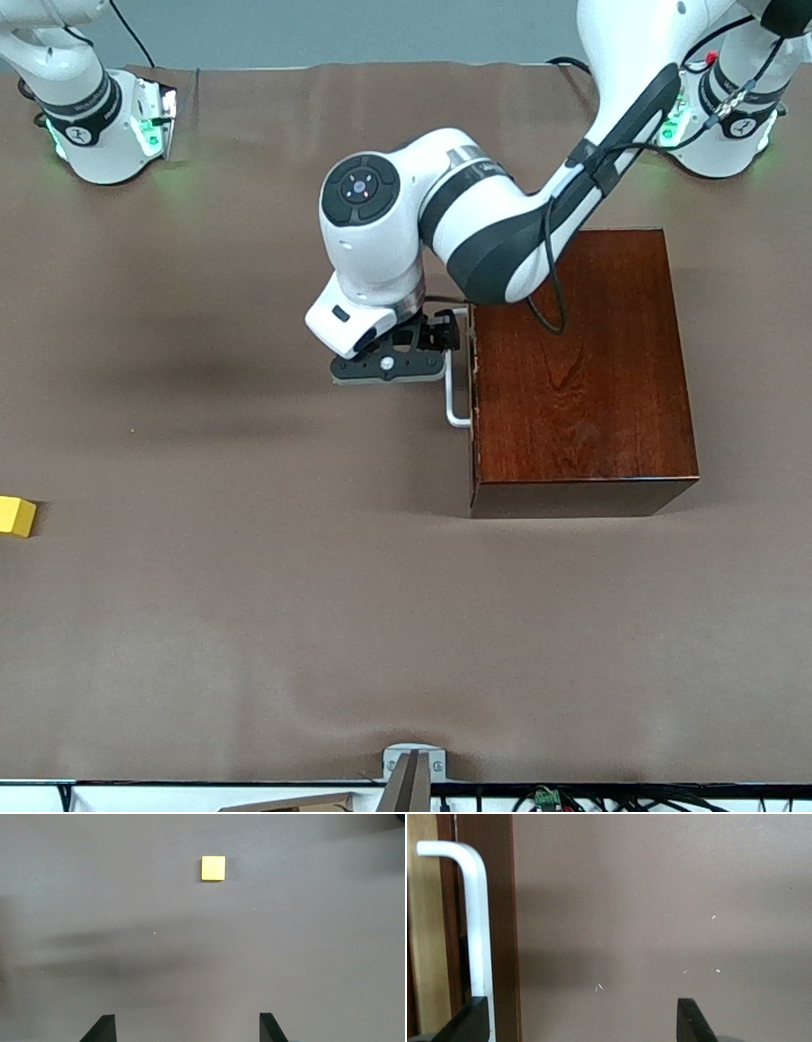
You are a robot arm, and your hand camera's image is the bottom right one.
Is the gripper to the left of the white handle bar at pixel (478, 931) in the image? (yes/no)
no
